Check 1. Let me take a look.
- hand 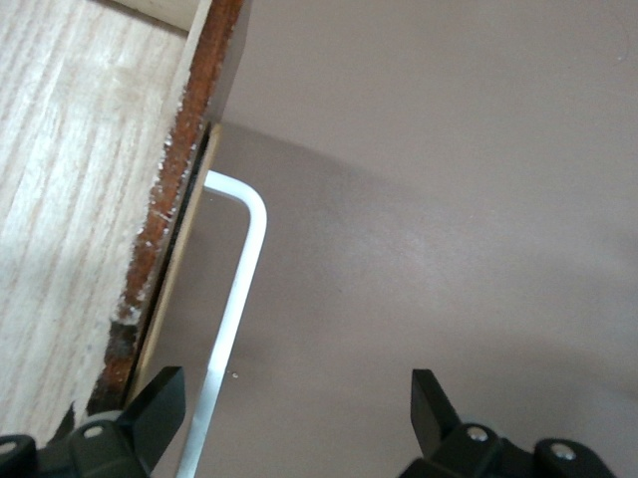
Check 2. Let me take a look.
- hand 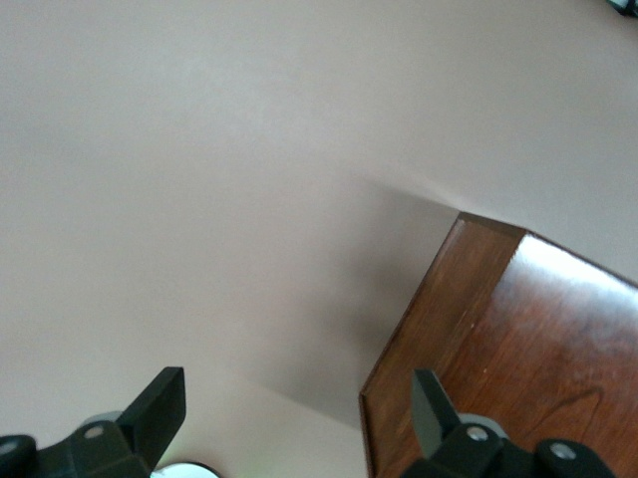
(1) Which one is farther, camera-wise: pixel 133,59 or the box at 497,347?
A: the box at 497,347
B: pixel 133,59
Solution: B
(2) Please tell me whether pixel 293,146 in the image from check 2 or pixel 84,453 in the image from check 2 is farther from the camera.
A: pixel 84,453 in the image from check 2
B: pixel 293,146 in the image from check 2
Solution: B
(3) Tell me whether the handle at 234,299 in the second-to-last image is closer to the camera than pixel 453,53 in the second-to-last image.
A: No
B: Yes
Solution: B
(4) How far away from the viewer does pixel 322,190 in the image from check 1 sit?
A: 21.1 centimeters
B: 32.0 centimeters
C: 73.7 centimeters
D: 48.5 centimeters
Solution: B
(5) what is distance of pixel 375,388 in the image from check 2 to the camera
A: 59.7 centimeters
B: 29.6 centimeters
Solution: A
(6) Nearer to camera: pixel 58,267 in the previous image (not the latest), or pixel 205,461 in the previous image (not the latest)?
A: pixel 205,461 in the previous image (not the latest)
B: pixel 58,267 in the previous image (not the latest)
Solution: B
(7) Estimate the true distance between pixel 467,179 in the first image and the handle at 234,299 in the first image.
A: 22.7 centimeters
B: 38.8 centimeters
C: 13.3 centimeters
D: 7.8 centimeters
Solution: A
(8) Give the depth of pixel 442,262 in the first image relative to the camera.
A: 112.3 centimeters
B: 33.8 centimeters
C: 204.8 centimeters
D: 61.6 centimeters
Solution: B
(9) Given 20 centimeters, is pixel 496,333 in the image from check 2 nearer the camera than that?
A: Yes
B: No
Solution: B
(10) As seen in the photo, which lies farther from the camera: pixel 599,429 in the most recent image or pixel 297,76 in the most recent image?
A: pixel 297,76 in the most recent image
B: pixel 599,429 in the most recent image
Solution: A
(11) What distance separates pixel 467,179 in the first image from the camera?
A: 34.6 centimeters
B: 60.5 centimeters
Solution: A
